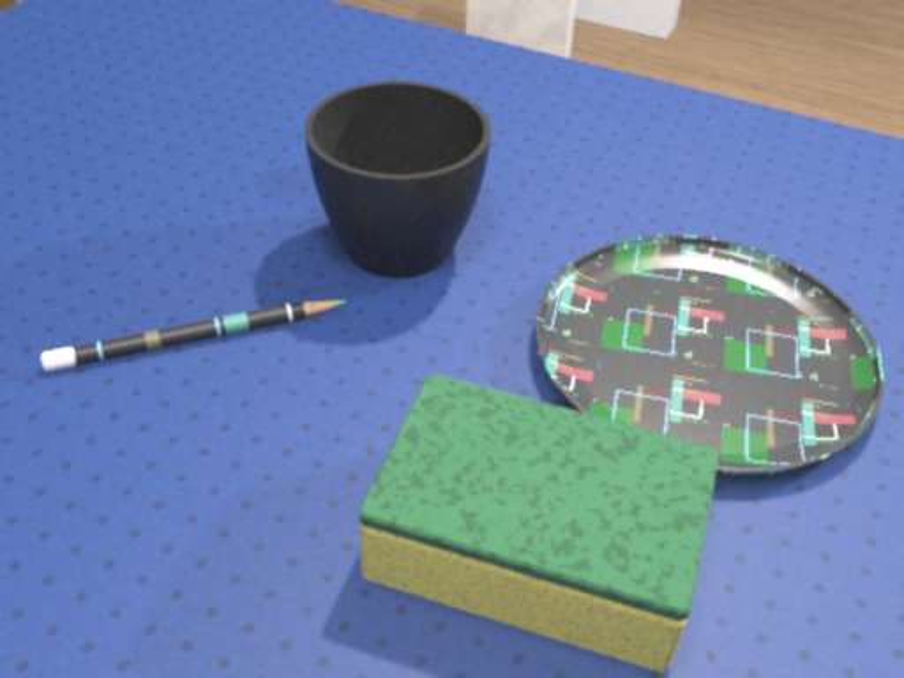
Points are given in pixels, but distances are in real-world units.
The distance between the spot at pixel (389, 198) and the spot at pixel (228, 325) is 85mm.
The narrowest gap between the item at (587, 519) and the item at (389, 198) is 84mm.
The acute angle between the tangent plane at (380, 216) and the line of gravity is 9°.
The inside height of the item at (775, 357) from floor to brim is 8mm.
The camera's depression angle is 43°.
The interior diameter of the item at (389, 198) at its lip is 73mm.
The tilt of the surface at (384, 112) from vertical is 6°.
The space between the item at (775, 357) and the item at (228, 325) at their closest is 83mm.
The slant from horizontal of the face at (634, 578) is 0°.
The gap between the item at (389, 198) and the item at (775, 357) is 46mm.
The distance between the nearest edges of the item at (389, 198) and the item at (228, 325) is 22mm.
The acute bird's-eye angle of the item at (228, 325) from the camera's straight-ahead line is 68°.
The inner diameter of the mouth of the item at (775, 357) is 138mm.
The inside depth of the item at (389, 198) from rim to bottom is 60mm.
